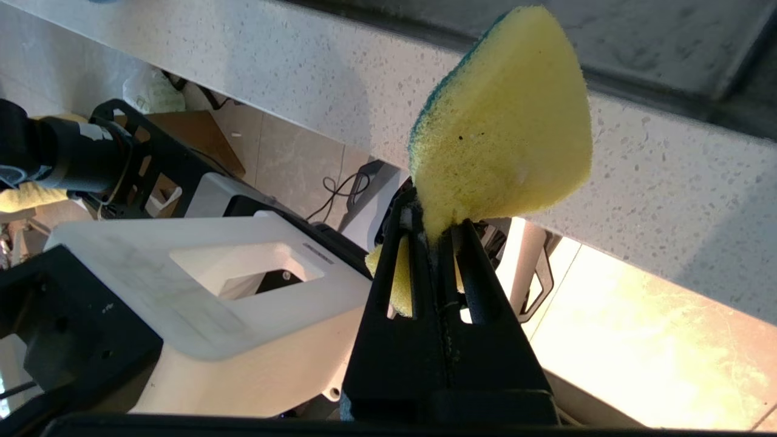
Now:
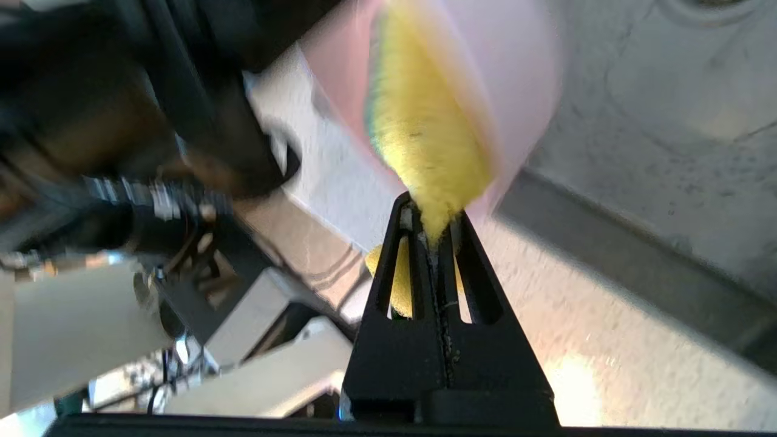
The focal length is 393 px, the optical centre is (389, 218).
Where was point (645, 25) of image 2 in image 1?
out of view
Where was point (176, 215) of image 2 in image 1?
[108, 138]
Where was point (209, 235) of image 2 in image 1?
[148, 157]
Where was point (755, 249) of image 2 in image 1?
[676, 52]
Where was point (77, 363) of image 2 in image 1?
hidden
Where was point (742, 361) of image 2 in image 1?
[636, 100]
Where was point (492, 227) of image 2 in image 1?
[389, 43]
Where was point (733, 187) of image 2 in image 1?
out of view
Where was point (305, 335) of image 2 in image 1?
[252, 228]
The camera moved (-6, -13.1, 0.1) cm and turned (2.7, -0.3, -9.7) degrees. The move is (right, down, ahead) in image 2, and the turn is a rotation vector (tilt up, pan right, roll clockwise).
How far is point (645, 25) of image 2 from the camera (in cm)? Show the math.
In image 1: out of view, so can't triangulate
Depth by eye ≈ 41.7 cm
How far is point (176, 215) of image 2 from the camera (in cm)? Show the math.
In image 1: (108, 138)
Lens distortion: small
Without the rotation = (108, 138) rotated by (-2.7, 0.3, 9.7) degrees = (130, 112)
Disparity in y = 112 - 215 = -103 px
Pixels from centre = 112 - 218 = -106 px
Depth = (focal length * move down - pixels from centre * move ahead) / disparity = (393 * (-13.1) - (-106) * 0.1) / (-103) = (-5148.3 - (-10.6)) / (-103) = -5137.7 / (-103) = 49.9 cm
